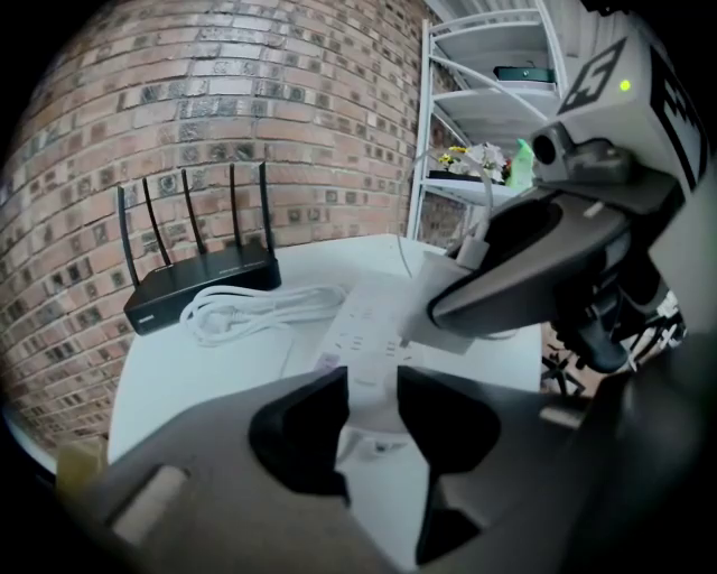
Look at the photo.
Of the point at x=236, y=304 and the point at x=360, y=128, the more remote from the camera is the point at x=360, y=128.
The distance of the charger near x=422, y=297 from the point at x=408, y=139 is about 830 millimeters.
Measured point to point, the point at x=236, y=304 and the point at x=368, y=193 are 583 millimeters apart.
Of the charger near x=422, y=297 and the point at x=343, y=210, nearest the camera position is the charger near x=422, y=297.
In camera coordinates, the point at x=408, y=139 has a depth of 589 millimeters.
